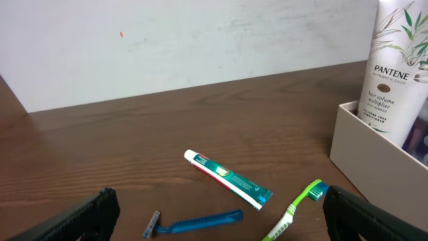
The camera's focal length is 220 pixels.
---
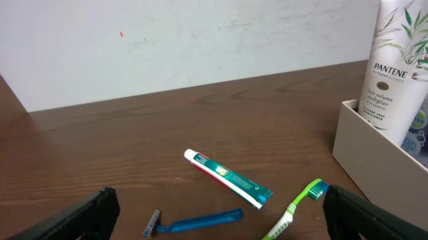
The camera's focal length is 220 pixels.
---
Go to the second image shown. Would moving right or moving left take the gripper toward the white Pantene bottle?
right
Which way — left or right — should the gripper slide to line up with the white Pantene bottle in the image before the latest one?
right
